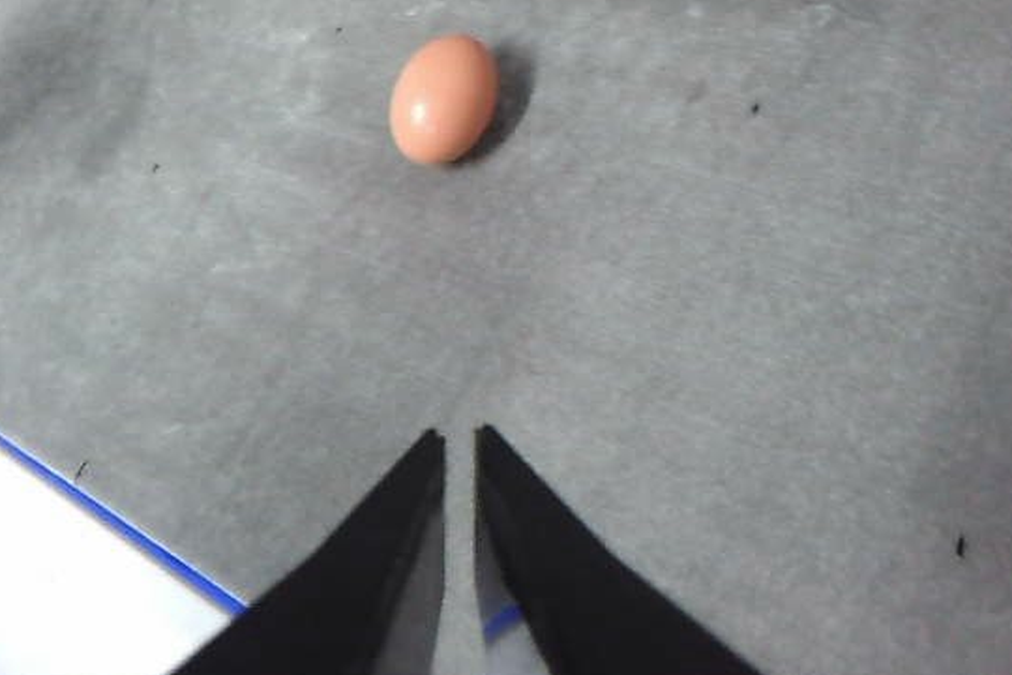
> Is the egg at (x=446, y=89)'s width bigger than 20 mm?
Yes.
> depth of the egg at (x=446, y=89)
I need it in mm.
Approximately 347 mm.
